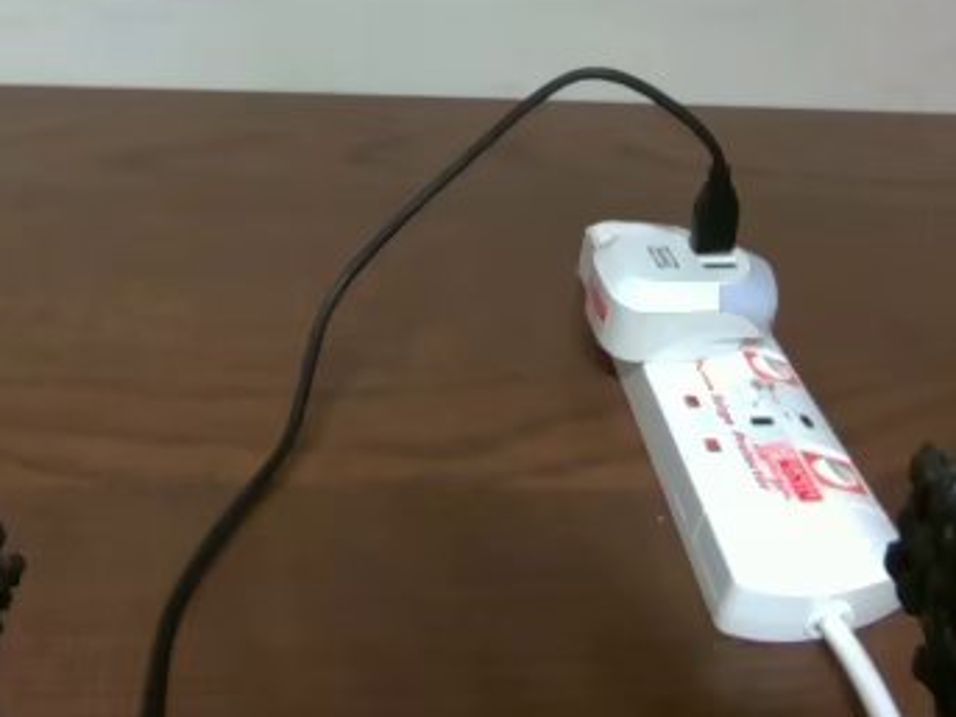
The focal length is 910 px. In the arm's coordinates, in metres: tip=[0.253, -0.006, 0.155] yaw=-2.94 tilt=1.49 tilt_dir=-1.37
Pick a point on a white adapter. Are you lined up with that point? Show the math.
White adapter: pixel (787, 528)
Spot straight below the gripper: below the picture
Error right in the picture ~ 0.122 m
Error up in the picture ~ 0.132 m
Picture right, in the arm's axes = (cos(yaw), sin(yaw)) = (cos(-2.94), sin(-2.94)) = (-0.980, -0.200)
Picture up, in the arm's axes = (-sin(yaw), cos(yaw)) = (0.200, -0.980)
Move = error right * picture right + error up * picture up = 0.122 * (-0.980, -0.200) + 0.132 * (0.200, -0.980) = (-0.093, -0.154) m
New position = tip + move = (0.253, -0.006) + (-0.093, -0.154) = (0.160, -0.160) m
Distance to move = sqrt((-0.093)**2 + (-0.154)**2) = 0.180 m
Lined up (within 0.02 m)? 0.180 >= 0.02, so no
